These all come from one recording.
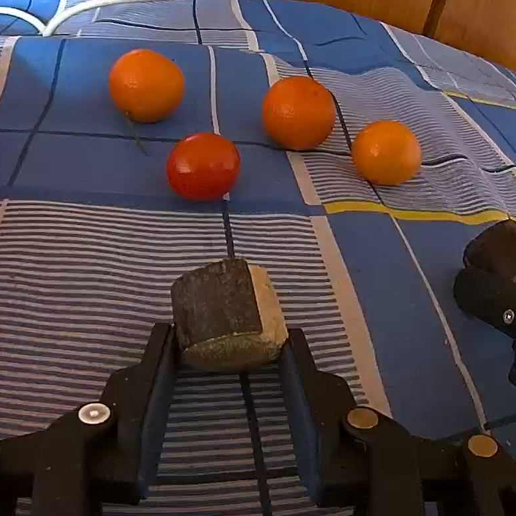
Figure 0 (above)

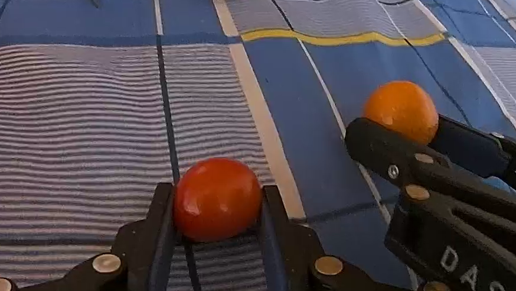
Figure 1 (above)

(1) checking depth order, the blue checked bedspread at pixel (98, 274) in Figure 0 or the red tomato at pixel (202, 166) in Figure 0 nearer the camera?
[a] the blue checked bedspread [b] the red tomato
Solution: a
